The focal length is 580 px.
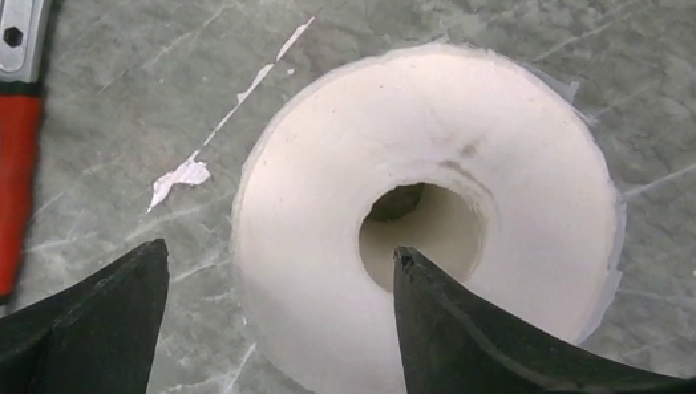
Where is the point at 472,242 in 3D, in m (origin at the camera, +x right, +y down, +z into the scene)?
(0.036, 0.013, 0.173)

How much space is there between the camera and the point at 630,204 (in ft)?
0.90

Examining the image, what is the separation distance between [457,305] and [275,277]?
7.8 centimetres

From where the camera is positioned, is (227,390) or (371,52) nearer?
(371,52)

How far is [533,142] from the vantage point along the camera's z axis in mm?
165

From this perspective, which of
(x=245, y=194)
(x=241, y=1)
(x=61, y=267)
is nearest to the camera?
(x=245, y=194)

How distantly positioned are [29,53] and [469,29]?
0.636 ft

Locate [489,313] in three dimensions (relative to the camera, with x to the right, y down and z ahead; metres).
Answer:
(0.023, 0.020, 0.100)

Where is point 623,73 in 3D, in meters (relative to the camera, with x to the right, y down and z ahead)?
(0.121, -0.055, 0.262)

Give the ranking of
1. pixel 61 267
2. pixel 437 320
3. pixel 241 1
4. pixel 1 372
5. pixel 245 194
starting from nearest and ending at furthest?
pixel 1 372 < pixel 437 320 < pixel 245 194 < pixel 241 1 < pixel 61 267

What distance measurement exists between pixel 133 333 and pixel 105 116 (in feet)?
0.56

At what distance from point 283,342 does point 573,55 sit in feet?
0.59

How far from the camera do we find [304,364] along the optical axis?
173mm

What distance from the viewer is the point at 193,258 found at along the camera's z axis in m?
0.27

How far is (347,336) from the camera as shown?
0.566 feet

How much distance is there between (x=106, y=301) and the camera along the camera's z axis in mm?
101

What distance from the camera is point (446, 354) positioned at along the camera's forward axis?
0.09 m

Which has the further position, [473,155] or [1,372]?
[473,155]

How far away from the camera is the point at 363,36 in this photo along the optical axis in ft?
0.84

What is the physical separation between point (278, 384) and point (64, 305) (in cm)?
20.5

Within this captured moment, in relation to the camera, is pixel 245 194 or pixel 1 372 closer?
pixel 1 372

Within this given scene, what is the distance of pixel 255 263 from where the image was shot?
6.58 inches
